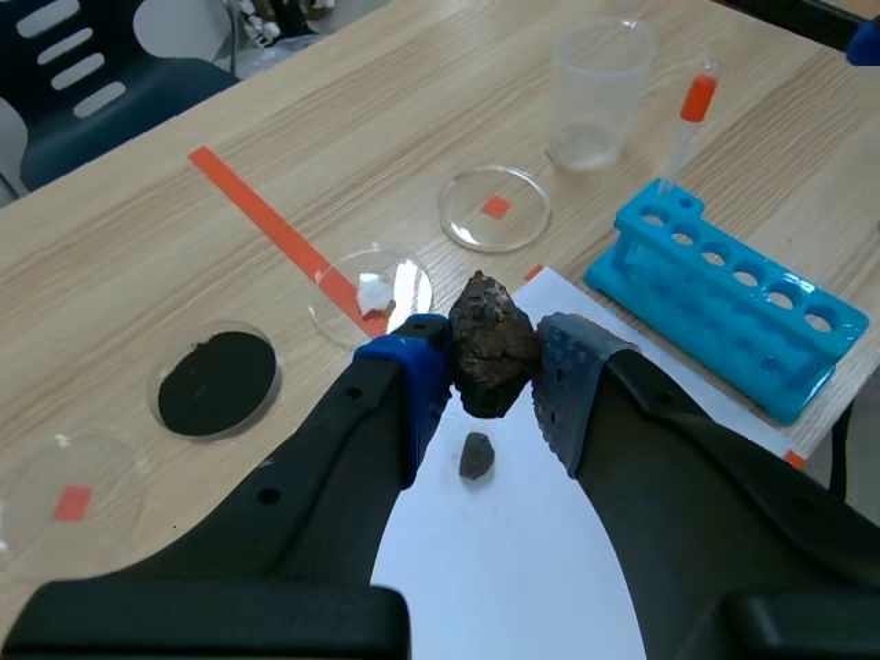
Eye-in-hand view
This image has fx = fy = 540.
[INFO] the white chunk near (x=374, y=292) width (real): 0.024m.
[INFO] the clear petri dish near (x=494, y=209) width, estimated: 0.090m.
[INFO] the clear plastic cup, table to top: 0.094m.
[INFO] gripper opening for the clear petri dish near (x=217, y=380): 0.087m.
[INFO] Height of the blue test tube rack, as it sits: 0.074m.
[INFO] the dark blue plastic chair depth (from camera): 1.010m.
